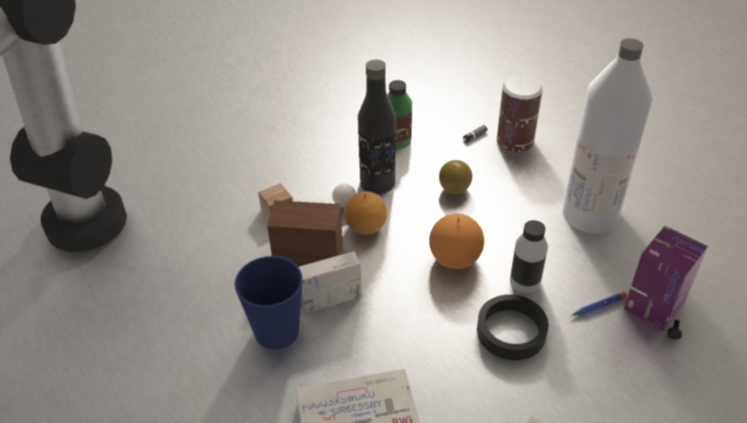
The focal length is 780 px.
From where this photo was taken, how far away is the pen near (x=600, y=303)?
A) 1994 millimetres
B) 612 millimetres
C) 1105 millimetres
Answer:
C
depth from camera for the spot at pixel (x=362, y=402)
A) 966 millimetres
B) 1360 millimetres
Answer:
A
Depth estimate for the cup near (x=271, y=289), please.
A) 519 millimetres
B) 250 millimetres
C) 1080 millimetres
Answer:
C
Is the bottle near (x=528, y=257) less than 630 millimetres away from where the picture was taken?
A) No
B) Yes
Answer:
A
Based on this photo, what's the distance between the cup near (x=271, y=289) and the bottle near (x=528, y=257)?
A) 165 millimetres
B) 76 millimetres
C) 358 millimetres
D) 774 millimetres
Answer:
C
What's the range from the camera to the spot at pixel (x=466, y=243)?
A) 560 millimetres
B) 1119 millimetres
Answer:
B
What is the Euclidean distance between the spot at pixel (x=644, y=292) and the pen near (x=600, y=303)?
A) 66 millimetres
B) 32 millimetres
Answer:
A
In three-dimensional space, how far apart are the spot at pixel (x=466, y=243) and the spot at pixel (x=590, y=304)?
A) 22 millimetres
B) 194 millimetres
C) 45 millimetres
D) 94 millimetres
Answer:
B
